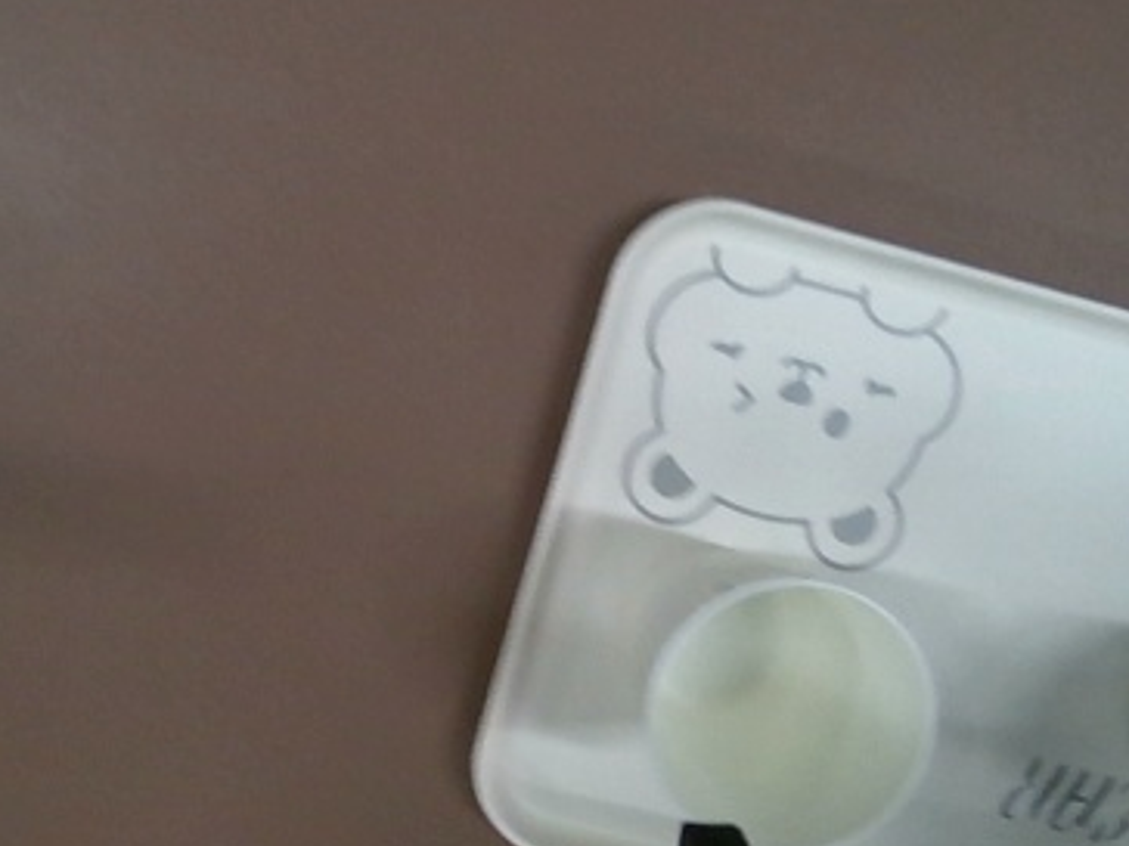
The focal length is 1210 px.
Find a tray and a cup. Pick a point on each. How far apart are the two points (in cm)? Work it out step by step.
Tray: at (1093, 497), depth ≈ 39.2 cm
Cup: at (792, 714), depth ≈ 39.8 cm
Gap across the image ≈ 12.1 cm
Depth gap = 39.8 - 39.2 = 0.6 cm
Total distance = √(gap across the image² + depth gap²) = √(12.1² + 0.6²) = 12.1 cm
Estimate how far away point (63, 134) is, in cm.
38.2
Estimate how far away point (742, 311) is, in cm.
38.4
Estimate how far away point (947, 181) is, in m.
0.38
